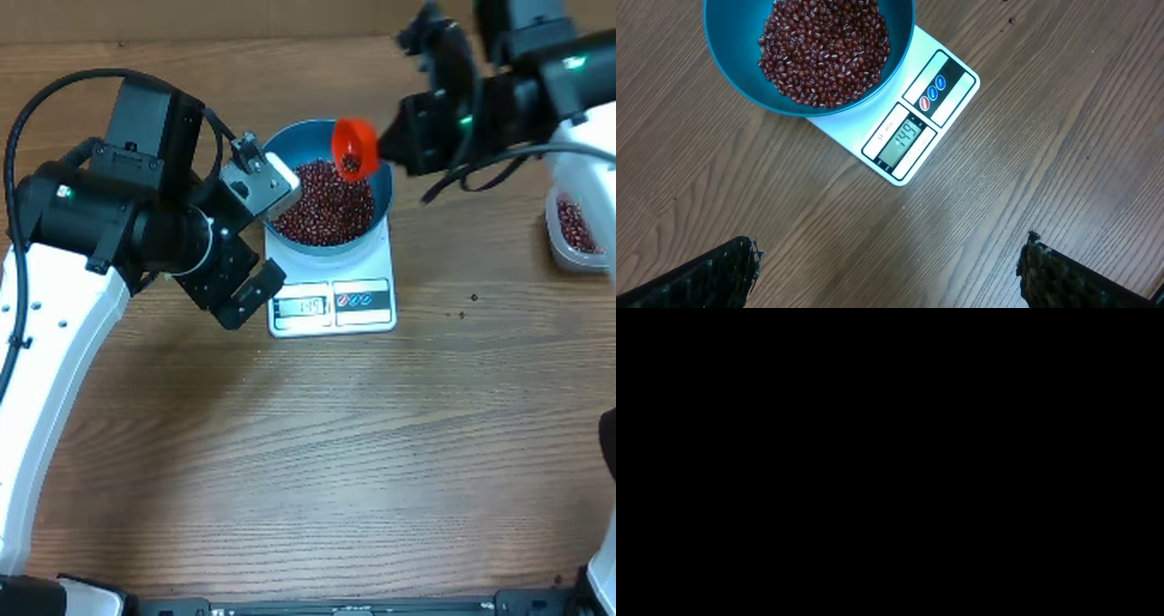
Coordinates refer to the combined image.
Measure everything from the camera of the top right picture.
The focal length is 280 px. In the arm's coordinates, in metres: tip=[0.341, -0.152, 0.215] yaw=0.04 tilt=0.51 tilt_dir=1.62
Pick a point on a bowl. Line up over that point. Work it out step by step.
Bowl: pixel (731, 78)
Where the gripper would land: (891, 194)
Offset right in the image ≈ -0.126 m
Offset up in the image ≈ 0.100 m
Image right, in the arm's axes = (cos(yaw), sin(yaw)) = (cos(0.04), sin(0.04)) = (0.999, 0.040)
Image up, in the arm's axes = (-sin(yaw), cos(yaw)) = (-0.040, 0.999)
Move = offset right × image right + offset up × image up = -0.126 × (0.999, 0.040) + 0.100 × (-0.040, 0.999) = (-0.130, 0.095) m
Target = tip + move = (0.341, -0.152) + (-0.130, 0.095) = (0.211, -0.057) m
Length of the move = √((-0.130)² + 0.095²) = 0.161 m
Lined up already (within 0.02 m)? 0.161 ≥ 0.02, so no
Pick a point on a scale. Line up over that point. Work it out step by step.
Scale: pixel (954, 75)
Where the gripper would land: (891, 194)
Offset right in the image ≈ 0.068 m
Offset up in the image ≈ 0.131 m
Image right, in the arm's axes = (cos(yaw), sin(yaw)) = (cos(0.04), sin(0.04)) = (0.999, 0.040)
Image up, in the arm's axes = (-sin(yaw), cos(yaw)) = (-0.040, 0.999)
Move = offset right × image right + offset up × image up = 0.068 × (0.999, 0.040) + 0.131 × (-0.040, 0.999) = (0.063, 0.134) m
Target = tip + move = (0.341, -0.152) + (0.063, 0.134) = (0.404, -0.018) m
Length of the move = √(0.063² + 0.134²) = 0.148 m
Lined up already (within 0.02 m)? 0.148 ≥ 0.02, so no
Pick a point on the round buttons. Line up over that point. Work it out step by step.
Round buttons: pixel (933, 91)
Where the gripper would land: (891, 194)
Offset right in the image ≈ 0.045 m
Offset up in the image ≈ 0.113 m
Image right, in the arm's axes = (cos(yaw), sin(yaw)) = (cos(0.04), sin(0.04)) = (0.999, 0.040)
Image up, in the arm's axes = (-sin(yaw), cos(yaw)) = (-0.040, 0.999)
Move = offset right × image right + offset up × image up = 0.045 × (0.999, 0.040) + 0.113 × (-0.040, 0.999) = (0.040, 0.115) m
Target = tip + move = (0.341, -0.152) + (0.040, 0.115) = (0.381, -0.037) m
Length of the move = √(0.040² + 0.115²) = 0.122 m
Lined up already (within 0.02 m)? 0.122 ≥ 0.02, so no
